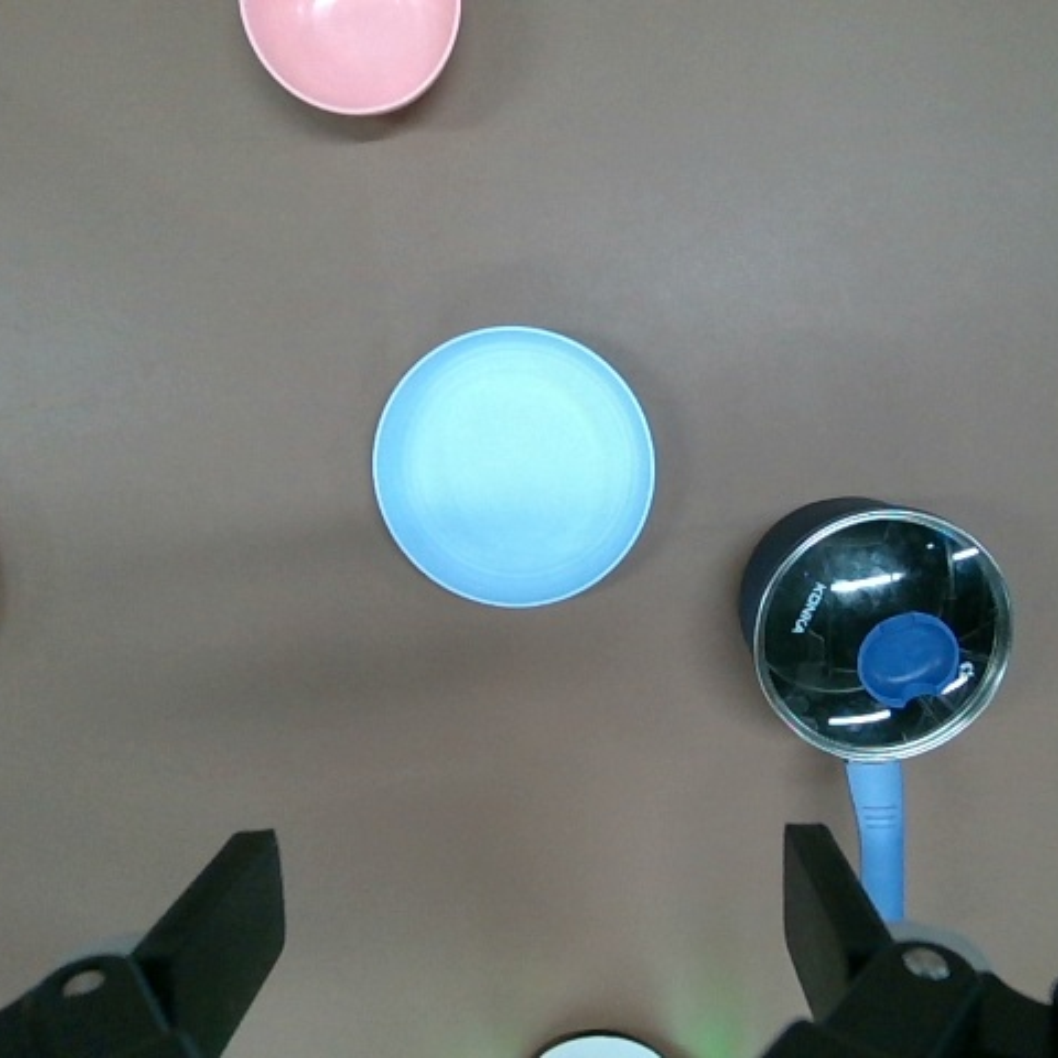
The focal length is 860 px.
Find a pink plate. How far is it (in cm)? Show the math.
Location: (355, 56)
Edges: (261, 57), (446, 57)
Span in pixels = 446 − 261 = 185 px
Real span ≈ 11.7 cm
Depth = focal length × real span / span in pixels = 860 × 11.7 / 185 = 54.4 cm
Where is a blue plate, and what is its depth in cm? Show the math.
Location: (512, 446)
Edges: (373, 466), (653, 466)
Span in pixels = 653 − 373 = 280 px
Real span ≈ 19.9 cm
Depth = focal length × real span / span in pixels = 860 × 19.9 / 280 = 61.1 cm
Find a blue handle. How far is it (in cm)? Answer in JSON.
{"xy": [876, 783], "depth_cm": 60.5}
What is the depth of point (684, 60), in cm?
57.0
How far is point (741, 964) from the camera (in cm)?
69.7
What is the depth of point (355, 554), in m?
0.63
